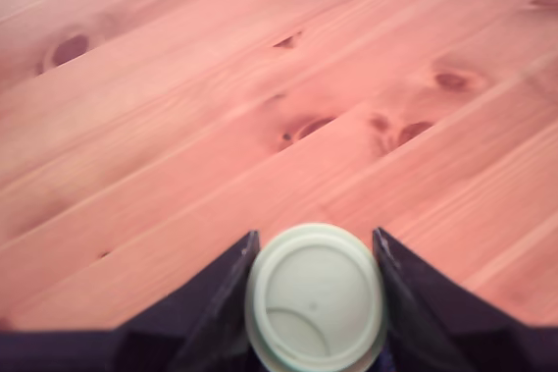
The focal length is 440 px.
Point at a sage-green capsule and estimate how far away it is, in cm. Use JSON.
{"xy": [315, 297], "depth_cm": 10.7}
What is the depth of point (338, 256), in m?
0.111
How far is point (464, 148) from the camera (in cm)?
31.0
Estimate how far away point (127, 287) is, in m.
0.279
